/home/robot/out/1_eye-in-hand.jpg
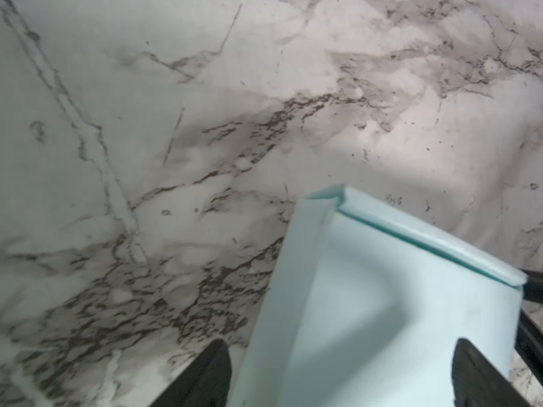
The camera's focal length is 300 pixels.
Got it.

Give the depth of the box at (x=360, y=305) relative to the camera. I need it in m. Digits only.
0.098
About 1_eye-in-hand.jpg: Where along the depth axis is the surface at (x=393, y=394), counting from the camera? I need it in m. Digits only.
0.100
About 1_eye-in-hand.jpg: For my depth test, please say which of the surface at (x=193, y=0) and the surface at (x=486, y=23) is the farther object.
surface at (x=486, y=23)
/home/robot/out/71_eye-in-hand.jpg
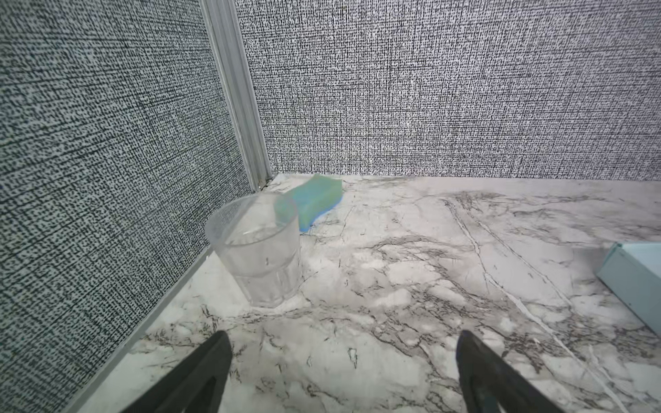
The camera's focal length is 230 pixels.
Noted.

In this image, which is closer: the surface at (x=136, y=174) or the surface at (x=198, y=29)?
surface at (x=136, y=174)
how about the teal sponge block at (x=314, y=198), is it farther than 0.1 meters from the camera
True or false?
True
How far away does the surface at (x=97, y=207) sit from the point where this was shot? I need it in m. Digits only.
0.249
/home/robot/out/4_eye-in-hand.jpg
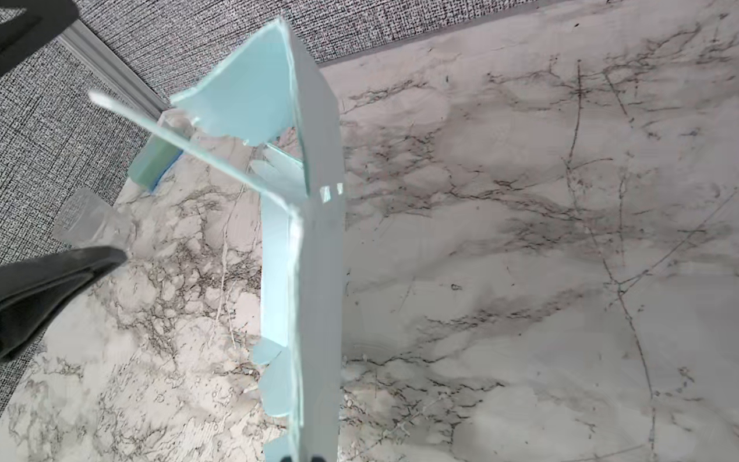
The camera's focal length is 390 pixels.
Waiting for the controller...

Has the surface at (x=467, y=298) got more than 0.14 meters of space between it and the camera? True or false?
True
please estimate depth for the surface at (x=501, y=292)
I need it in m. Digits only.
0.303
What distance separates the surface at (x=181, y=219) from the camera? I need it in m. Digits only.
0.539
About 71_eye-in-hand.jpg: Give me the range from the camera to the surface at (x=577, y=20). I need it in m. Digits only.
0.352
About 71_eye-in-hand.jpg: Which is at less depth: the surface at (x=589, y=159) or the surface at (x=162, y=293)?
surface at (x=162, y=293)
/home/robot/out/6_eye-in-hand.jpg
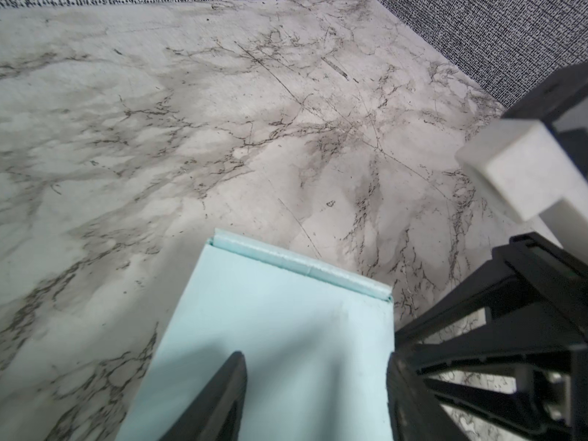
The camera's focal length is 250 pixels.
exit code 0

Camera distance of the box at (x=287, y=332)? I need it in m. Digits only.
0.110
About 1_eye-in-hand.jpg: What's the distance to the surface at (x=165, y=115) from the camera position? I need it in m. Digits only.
0.123
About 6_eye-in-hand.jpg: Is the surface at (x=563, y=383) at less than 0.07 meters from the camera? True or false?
False
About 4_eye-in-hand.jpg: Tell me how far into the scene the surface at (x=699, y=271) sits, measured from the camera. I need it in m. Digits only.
0.264
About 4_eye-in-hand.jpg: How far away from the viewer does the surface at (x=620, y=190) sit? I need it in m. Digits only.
0.306
